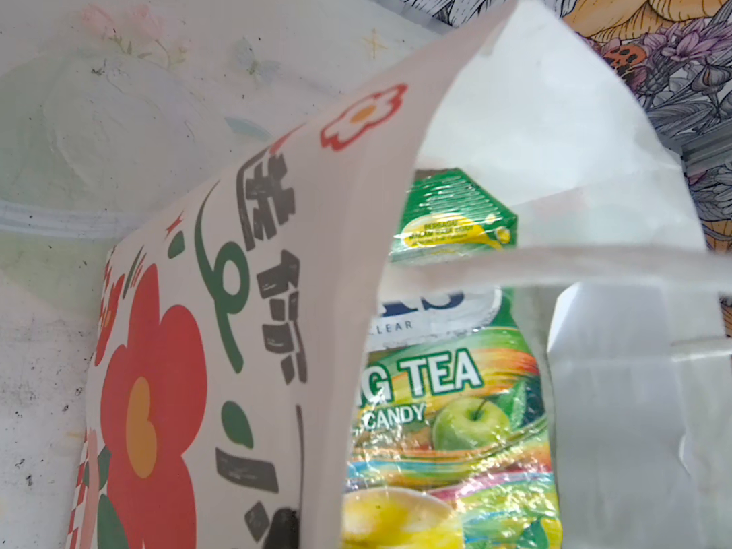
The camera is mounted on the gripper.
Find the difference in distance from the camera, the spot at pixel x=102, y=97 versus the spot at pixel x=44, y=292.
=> 5 cm
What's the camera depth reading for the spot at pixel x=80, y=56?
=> 31 cm
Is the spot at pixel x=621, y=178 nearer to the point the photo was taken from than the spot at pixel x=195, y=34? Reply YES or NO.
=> YES
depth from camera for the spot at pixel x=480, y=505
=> 15 cm
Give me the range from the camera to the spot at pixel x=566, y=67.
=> 13 cm
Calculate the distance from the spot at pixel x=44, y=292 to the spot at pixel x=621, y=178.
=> 31 cm
